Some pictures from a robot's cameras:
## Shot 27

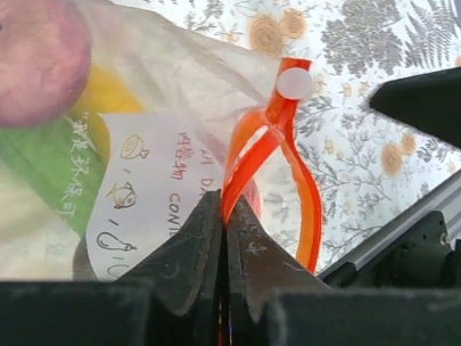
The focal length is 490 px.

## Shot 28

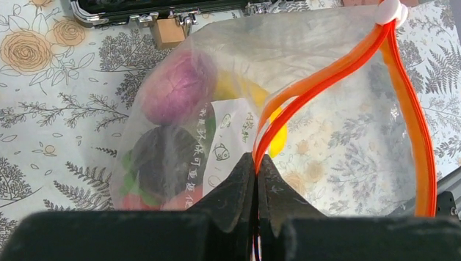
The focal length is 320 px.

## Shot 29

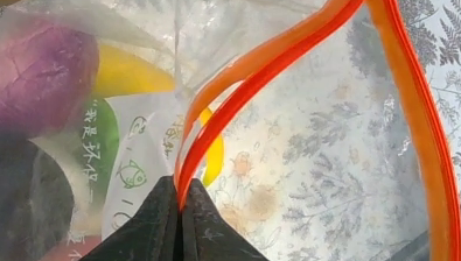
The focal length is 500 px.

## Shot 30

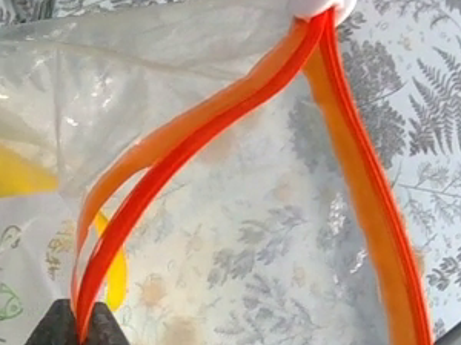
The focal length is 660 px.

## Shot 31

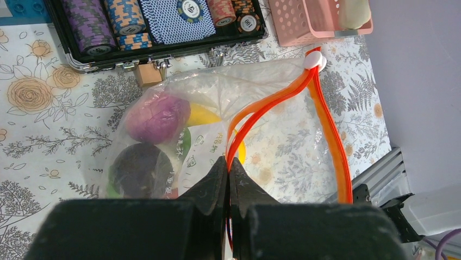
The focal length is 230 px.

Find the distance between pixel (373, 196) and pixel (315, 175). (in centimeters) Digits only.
22.9
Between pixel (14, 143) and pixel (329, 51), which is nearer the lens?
pixel (14, 143)
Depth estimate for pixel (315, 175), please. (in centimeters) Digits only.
49.1
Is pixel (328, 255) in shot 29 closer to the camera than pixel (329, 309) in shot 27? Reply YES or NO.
NO
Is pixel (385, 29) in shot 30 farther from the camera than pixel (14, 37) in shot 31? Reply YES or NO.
YES
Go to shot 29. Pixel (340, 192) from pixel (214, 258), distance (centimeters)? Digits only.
40.8
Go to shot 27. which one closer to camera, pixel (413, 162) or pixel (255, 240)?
pixel (255, 240)
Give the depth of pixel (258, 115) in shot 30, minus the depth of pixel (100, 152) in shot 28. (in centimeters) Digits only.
16.5
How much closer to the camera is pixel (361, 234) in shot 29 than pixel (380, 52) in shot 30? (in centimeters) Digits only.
10.6
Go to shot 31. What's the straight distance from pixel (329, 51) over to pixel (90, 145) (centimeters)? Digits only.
52.3
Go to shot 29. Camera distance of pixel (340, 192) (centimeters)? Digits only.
47.9
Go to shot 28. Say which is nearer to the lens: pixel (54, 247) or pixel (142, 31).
pixel (54, 247)
